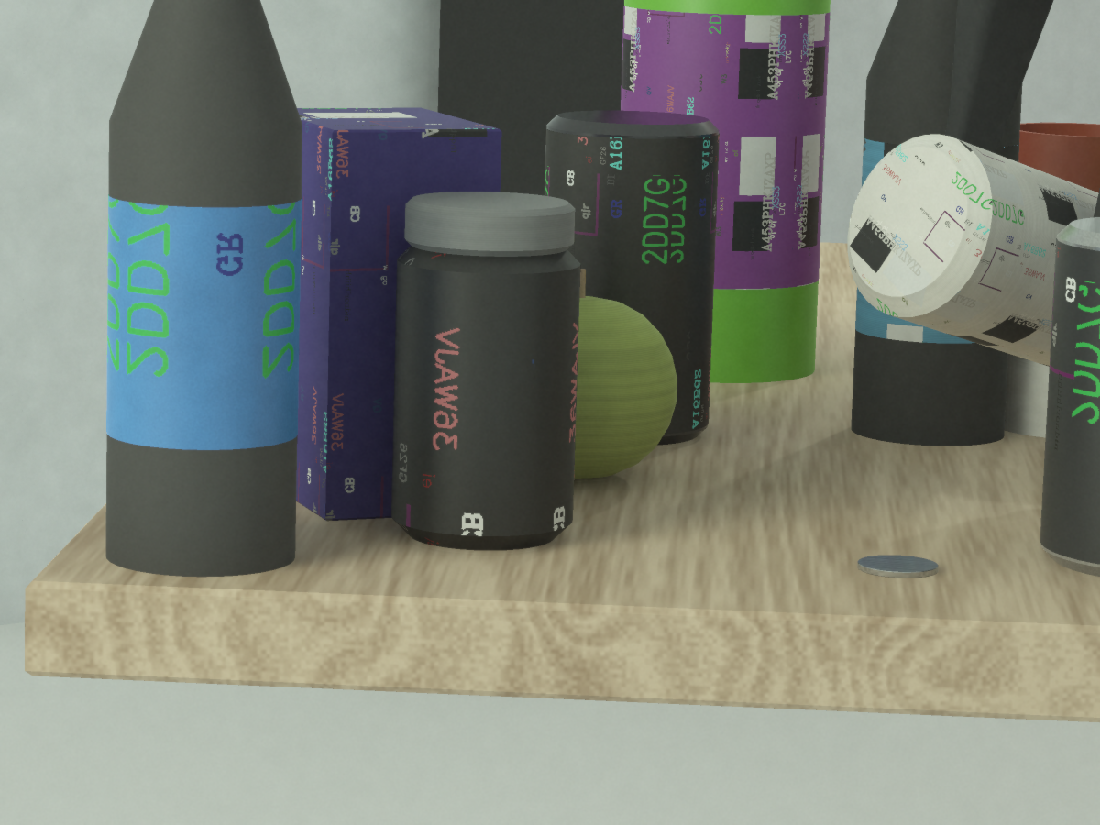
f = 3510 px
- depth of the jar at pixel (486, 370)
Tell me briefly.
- About 44.1 inches from the camera.
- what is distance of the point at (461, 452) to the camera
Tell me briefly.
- Somewhere near 44.4 inches.
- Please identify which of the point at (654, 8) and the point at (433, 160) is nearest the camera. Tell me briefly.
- The point at (433, 160) is the nearer one.
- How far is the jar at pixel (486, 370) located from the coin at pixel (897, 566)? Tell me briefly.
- I'd say 5.7 inches.
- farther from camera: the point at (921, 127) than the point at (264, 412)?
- Yes.
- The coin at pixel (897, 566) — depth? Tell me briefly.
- 44.2 inches.
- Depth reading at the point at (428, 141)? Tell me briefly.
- 45.9 inches.
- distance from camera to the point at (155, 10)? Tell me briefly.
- Maybe 42.5 inches.
